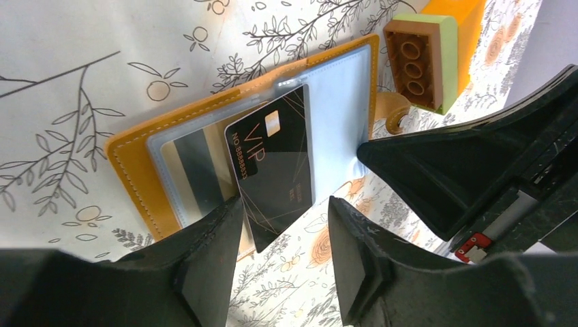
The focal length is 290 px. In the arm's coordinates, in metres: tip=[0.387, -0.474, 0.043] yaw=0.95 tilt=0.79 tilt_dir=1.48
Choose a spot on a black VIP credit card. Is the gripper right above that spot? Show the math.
Black VIP credit card: pixel (276, 170)
Where the gripper would land: (267, 190)
Error right in the picture ≈ 0.007 m
Error up in the picture ≈ 0.010 m
Picture right, in the arm's axes = (cos(yaw), sin(yaw)) = (cos(0.95), sin(0.95)) = (0.582, 0.813)
Picture up, in the arm's axes = (-sin(yaw), cos(yaw)) = (-0.813, 0.582)
Move = error right × picture right + error up × picture up = 0.007 × (0.582, 0.813) + 0.010 × (-0.813, 0.582) = (-0.004, 0.012) m
Target = tip + move = (0.387, -0.474) + (-0.004, 0.012) = (0.383, -0.462) m
Distance to move = √((-0.004)² + 0.012²) = 0.013 m
Lined up (within 0.02 m)? 0.013 < 0.02, so yes
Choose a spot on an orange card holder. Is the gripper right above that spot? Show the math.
Orange card holder: pixel (129, 163)
Where the gripper would land: (267, 190)
Error right in the picture ≈ -0.060 m
Error up in the picture ≈ 0.036 m
Picture right, in the arm's axes = (cos(yaw), sin(yaw)) = (cos(0.95), sin(0.95)) = (0.582, 0.813)
Picture up, in the arm's axes = (-sin(yaw), cos(yaw)) = (-0.813, 0.582)
Move = error right × picture right + error up × picture up = -0.060 × (0.582, 0.813) + 0.036 × (-0.813, 0.582) = (-0.064, -0.028) m
Target = tip + move = (0.387, -0.474) + (-0.064, -0.028) = (0.323, -0.502) m
Distance to move = √((-0.064)² + (-0.028)²) = 0.070 m
Lined up (within 0.02 m)? 0.070 ≥ 0.02, so no
